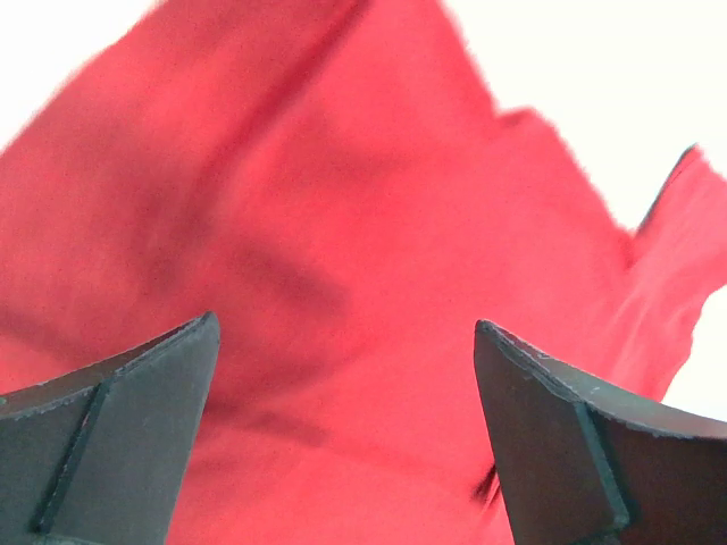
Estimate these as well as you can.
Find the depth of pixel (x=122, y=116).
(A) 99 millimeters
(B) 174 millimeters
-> B
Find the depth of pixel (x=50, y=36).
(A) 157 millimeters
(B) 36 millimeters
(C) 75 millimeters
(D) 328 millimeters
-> A
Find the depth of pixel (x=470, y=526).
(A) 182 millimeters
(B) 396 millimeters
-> B
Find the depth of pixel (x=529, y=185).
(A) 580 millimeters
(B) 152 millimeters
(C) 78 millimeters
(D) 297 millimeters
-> D
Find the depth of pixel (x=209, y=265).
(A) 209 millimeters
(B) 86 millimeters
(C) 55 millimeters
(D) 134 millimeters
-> A
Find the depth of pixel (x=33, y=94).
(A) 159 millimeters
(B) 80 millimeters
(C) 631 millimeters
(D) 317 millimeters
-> A
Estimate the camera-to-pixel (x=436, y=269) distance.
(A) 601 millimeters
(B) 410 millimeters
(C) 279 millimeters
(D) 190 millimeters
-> C
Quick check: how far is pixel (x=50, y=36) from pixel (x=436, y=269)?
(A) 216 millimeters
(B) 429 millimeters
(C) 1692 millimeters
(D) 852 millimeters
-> A
